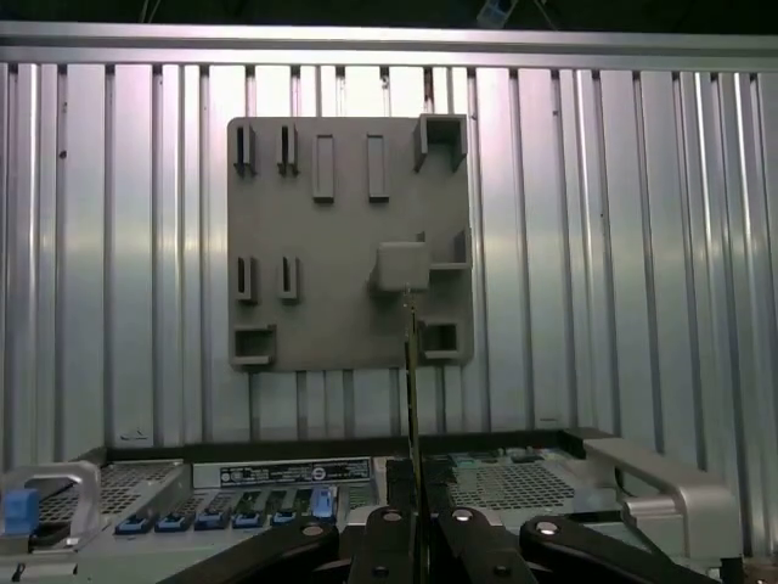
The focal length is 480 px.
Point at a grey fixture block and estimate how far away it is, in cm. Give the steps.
Position in the image: (358, 225)
Edge pixels: (348, 118), (351, 367)
Size in pixels = √((351 − 348)² + (367 − 118)²) = 249 px
Real size ≈ 21.6 cm
Distance from the camera = focal length × real size ÷ size in pixels = 480 × 21.6 ÷ 249 = 41.6 cm
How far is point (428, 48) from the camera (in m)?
0.441
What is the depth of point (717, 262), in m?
0.448
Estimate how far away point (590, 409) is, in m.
0.425
